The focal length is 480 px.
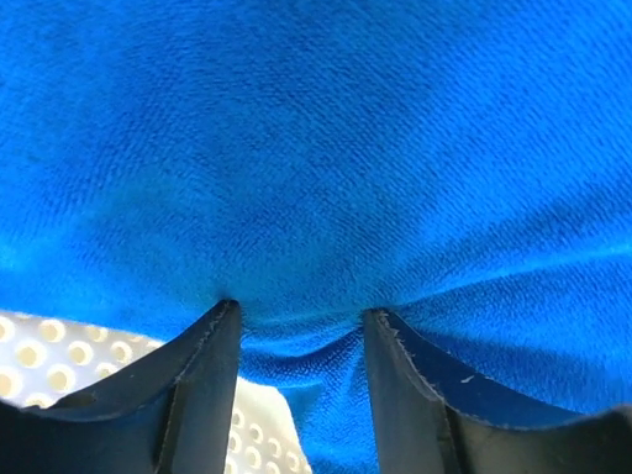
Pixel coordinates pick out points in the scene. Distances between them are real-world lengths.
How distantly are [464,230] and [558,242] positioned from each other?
0.073 feet

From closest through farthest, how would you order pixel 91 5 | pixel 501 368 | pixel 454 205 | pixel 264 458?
pixel 91 5
pixel 454 205
pixel 501 368
pixel 264 458

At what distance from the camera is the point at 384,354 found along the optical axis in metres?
0.114

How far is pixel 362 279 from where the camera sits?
0.129 m

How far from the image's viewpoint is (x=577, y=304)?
129mm

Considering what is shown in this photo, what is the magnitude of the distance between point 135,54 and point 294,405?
115mm

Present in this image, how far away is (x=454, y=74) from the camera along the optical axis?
0.100 meters

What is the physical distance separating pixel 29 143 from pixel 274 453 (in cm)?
13.5

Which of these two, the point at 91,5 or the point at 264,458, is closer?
the point at 91,5

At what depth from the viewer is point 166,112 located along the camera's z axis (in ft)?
0.353

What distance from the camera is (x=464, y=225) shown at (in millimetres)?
118

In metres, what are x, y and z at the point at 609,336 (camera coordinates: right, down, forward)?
(0.079, 0.027, 0.132)

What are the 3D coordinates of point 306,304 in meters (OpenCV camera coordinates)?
(-0.003, 0.019, 0.135)

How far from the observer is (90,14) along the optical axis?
9.6 centimetres

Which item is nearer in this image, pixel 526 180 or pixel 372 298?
pixel 526 180

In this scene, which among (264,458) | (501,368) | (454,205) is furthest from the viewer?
(264,458)

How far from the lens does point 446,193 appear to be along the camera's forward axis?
11.4cm

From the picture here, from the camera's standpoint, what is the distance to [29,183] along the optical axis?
0.114 m

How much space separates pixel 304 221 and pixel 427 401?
0.059 metres

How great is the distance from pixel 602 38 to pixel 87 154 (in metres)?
0.112

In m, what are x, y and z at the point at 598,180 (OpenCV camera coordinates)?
(0.064, -0.013, 0.111)

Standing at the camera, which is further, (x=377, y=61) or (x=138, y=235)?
(x=138, y=235)

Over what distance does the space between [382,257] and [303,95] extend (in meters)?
0.046
